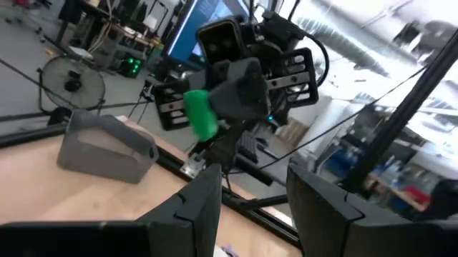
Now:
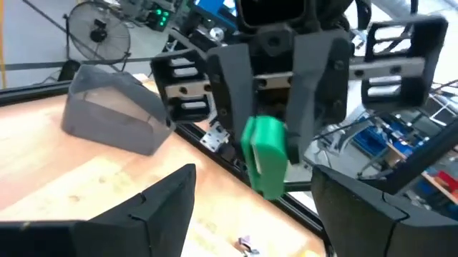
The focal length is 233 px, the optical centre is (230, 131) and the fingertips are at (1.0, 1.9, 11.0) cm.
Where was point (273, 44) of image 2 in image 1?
[221, 71]
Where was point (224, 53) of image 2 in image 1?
[192, 79]
